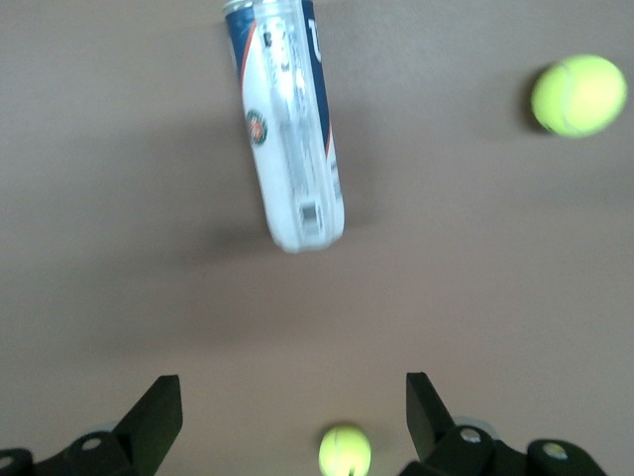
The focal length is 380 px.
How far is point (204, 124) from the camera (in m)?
0.381
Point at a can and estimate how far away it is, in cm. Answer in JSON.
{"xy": [275, 52], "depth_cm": 28.9}
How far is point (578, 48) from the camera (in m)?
0.349
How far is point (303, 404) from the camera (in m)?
0.516
